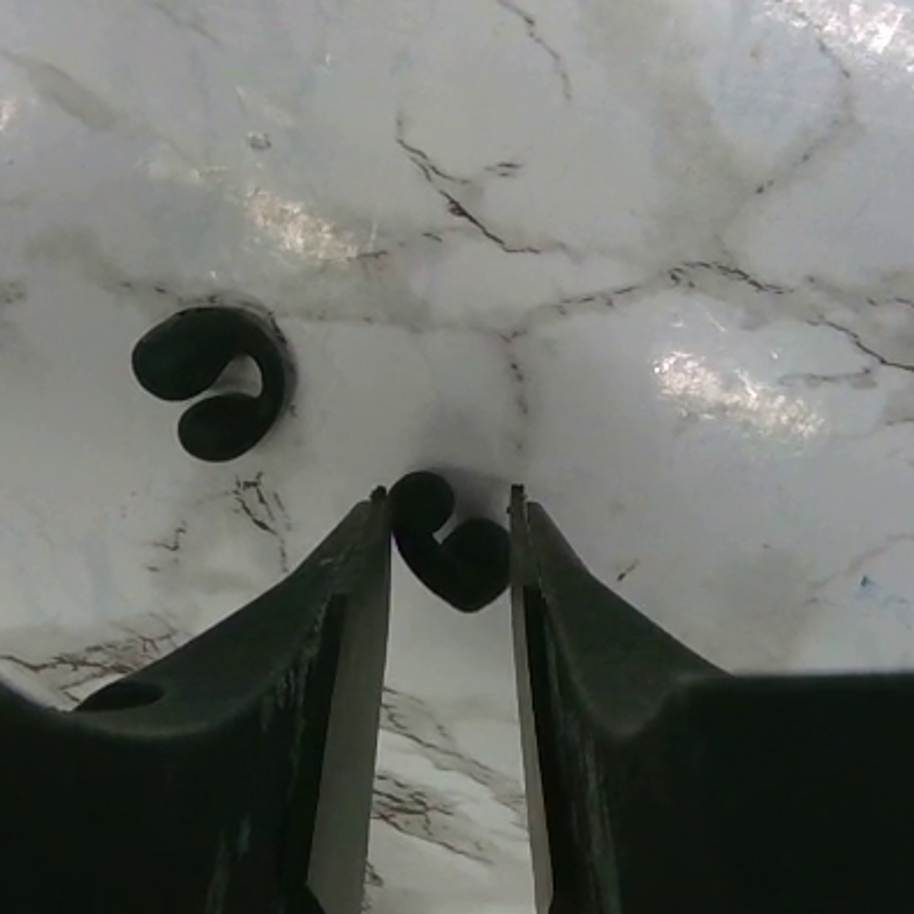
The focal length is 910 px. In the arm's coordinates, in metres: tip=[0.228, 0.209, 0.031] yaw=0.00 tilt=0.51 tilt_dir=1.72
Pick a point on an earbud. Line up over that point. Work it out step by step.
Earbud: at (183, 355)
Where the gripper would land: (460, 475)
Offset right in the picture ≈ -0.044 m
Offset up in the picture ≈ 0.026 m
Picture right, in the arm's axes = (cos(yaw), sin(yaw)) = (cos(0.00), sin(0.00)) = (1.000, 0.000)
Picture up, in the arm's axes = (-sin(yaw), cos(yaw)) = (0.000, 1.000)
Move = offset right · picture right + offset up · picture up = -0.044 · (1.000, 0.000) + 0.026 · (0.000, 1.000) = (-0.044, 0.026) m
Target = tip + move = (0.228, 0.209) + (-0.044, 0.026) = (0.184, 0.235) m
Distance to move = √((-0.044)² + 0.026²) = 0.051 m
Already lined up (within 0.02 m)? 0.051 ≥ 0.02, so no
